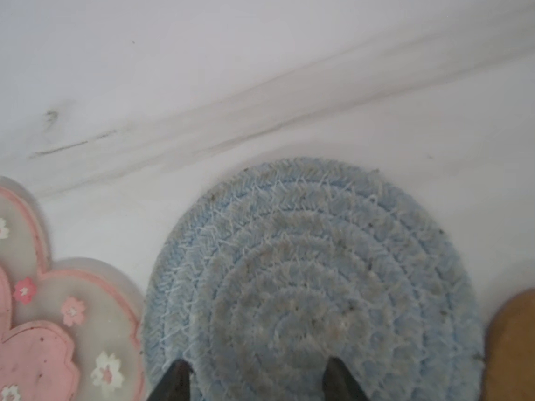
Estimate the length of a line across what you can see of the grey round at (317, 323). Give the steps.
True size ~ 11.0 cm
Endpoints: (145, 360), (471, 290)
Size in the image = sqrt((471 - 145)**2 + (360 - 290)**2) = 333 px
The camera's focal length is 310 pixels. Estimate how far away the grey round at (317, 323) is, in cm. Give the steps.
Depth = focal length * true size / size in the image = 310 * 11.0 / 333 = 10.2 cm
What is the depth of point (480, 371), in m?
0.09
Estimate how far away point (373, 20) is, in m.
0.11
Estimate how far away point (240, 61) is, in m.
0.12
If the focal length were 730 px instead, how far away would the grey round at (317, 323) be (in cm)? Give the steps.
Depth = focal length * true size / size in the image = 730 * 11.0 / 333 = 24.1 cm
